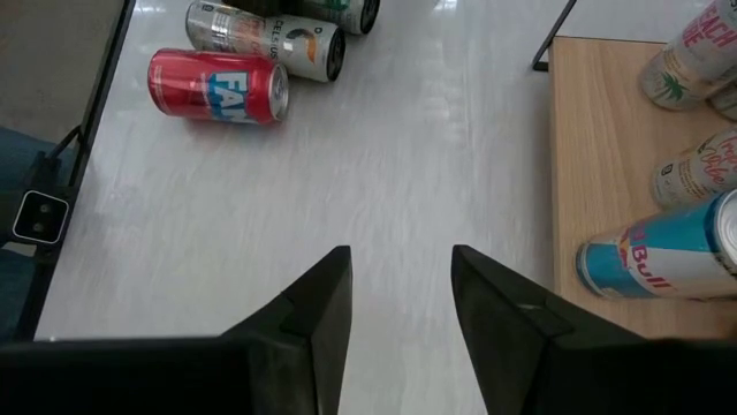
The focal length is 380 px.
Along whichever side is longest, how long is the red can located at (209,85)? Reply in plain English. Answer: around 12.5 cm
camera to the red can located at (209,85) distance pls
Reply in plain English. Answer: Looks like 34.1 cm.
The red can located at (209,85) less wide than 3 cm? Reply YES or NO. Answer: NO
